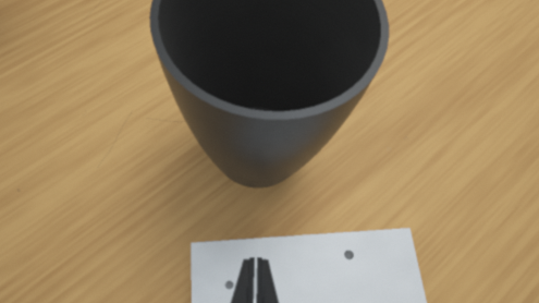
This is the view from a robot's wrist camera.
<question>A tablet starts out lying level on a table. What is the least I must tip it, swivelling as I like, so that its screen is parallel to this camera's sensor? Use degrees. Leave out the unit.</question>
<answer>26</answer>
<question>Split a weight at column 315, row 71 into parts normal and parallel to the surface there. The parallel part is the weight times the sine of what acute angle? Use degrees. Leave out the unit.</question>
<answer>81</answer>
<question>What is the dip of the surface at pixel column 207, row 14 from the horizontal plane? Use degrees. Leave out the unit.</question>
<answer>85</answer>
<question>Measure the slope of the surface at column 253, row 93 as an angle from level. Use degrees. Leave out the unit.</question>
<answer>76</answer>
